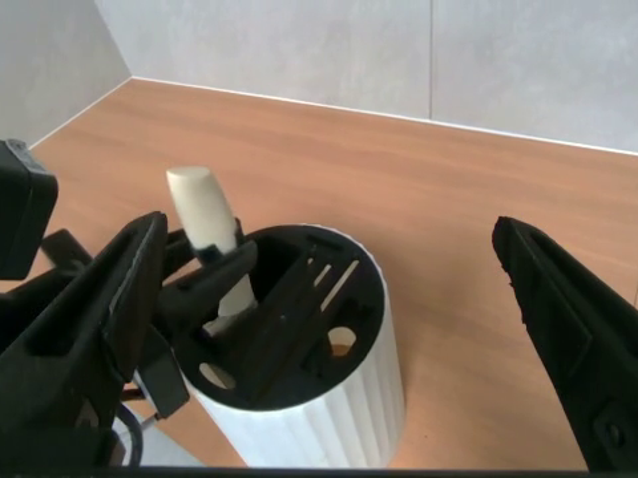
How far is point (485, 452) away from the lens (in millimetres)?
393

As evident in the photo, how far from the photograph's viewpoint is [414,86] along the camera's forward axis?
703mm

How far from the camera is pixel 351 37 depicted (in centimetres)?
69.7

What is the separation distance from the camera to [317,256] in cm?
31.1

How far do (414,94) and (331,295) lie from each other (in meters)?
0.530

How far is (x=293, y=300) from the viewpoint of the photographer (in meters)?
0.289

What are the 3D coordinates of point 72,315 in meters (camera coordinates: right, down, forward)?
(-0.046, 0.014, 0.079)

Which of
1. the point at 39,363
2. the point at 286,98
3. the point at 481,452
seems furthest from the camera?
the point at 286,98

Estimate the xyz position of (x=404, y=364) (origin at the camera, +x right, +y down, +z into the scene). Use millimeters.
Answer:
(89, 131, 460)

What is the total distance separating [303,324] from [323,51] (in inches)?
23.63

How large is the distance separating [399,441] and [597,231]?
0.352 meters

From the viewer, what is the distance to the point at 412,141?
722mm

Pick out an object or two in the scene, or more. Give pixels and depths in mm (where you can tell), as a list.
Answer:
- holder (330, 398): 245 mm
- cream handle (197, 199)

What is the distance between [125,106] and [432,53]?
0.743m

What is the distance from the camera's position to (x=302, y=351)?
26.3 cm

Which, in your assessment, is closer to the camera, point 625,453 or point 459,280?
point 625,453

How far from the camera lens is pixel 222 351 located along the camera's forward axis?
0.896 feet

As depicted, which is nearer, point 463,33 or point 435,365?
point 435,365
